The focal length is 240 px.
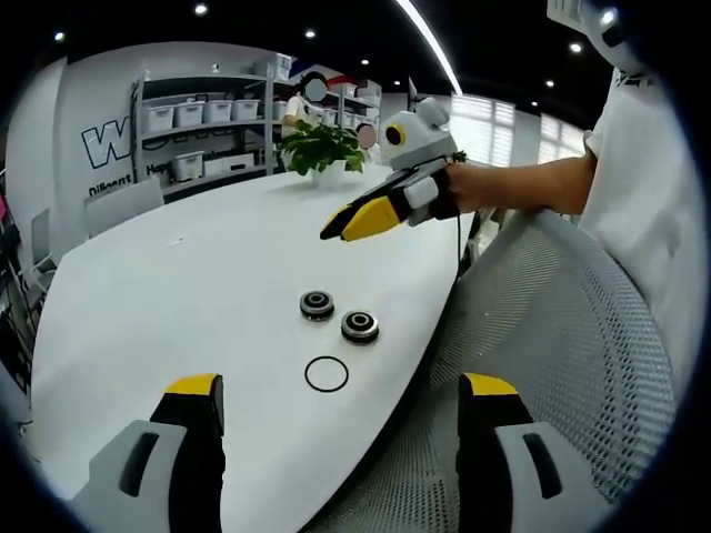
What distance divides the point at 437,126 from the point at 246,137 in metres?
3.036

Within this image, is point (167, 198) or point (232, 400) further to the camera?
point (167, 198)

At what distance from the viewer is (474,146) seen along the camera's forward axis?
4333 mm

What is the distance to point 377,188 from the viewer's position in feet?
0.838

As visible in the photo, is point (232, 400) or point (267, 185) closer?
point (232, 400)

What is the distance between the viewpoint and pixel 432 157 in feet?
0.690

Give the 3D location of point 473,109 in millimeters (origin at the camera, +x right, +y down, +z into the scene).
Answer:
(2895, -3741, 3945)

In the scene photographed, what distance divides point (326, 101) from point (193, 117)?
8.052 feet

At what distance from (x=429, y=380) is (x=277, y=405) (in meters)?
0.163

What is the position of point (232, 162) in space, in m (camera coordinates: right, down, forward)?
(-1.308, -1.203, 2.204)

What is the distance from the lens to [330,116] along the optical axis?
300.5cm

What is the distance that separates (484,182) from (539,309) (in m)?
0.161

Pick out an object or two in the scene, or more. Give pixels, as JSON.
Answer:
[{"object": "ring", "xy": [327, 374]}]

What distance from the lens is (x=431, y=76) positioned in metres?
3.602

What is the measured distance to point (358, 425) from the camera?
0.172 m

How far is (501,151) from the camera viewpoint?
158.81 inches

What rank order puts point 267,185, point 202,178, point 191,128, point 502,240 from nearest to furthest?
point 502,240 → point 267,185 → point 191,128 → point 202,178

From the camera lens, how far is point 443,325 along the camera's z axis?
31.7 centimetres
